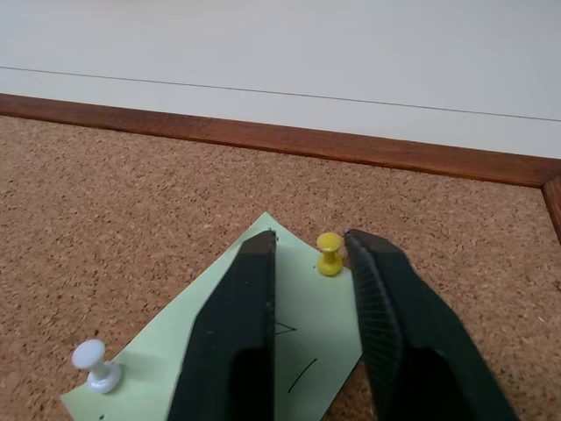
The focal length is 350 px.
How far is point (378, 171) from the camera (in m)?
0.138
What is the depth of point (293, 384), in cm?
8.3
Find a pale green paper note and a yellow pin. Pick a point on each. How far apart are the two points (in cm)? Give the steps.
Pale green paper note: pixel (307, 329), depth ≈ 9.2 cm
Yellow pin: pixel (330, 253), depth ≈ 9.9 cm
Gap across the image ≈ 2.1 cm
Depth gap = 9.9 - 9.2 = 0.7 cm
Distance = √(gap across the image² + depth gap²) = √(2.1² + 0.7²) = 2.2 cm
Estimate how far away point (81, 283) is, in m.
0.106
